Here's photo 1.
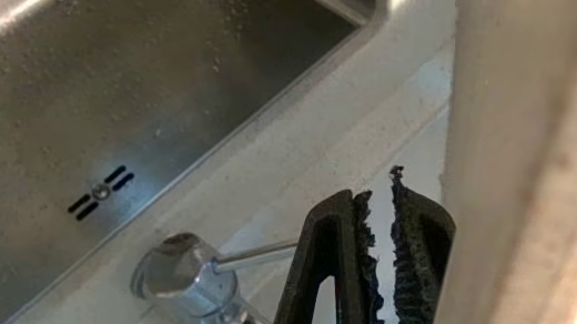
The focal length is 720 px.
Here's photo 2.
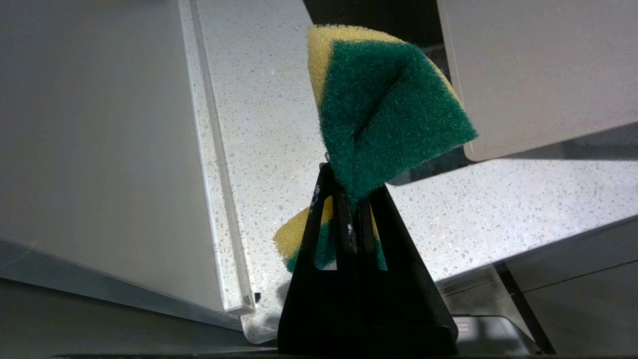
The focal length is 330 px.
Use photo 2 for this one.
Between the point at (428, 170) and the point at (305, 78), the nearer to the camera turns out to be the point at (428, 170).
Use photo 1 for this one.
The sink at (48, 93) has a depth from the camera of 21.4 inches.
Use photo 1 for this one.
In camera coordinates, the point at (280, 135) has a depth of 21.4 inches.
